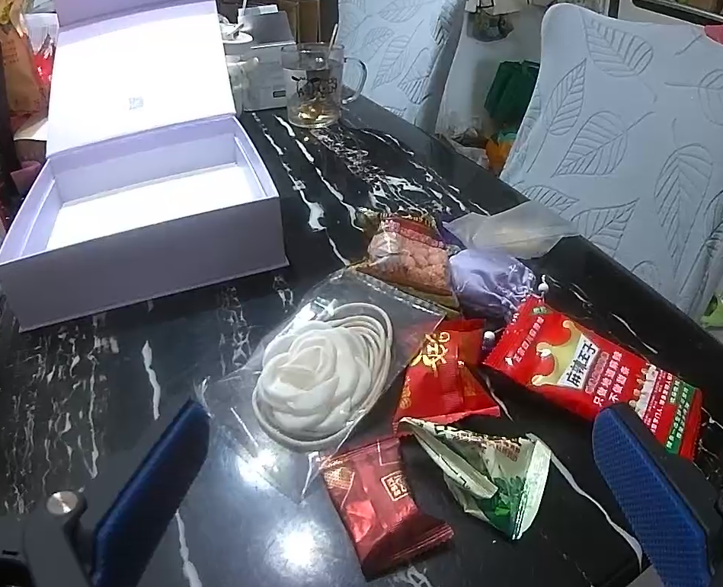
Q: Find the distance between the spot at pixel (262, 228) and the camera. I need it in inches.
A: About 12.7 inches
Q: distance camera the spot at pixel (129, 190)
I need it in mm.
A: About 452 millimetres
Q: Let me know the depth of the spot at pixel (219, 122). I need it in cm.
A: About 46.8 centimetres
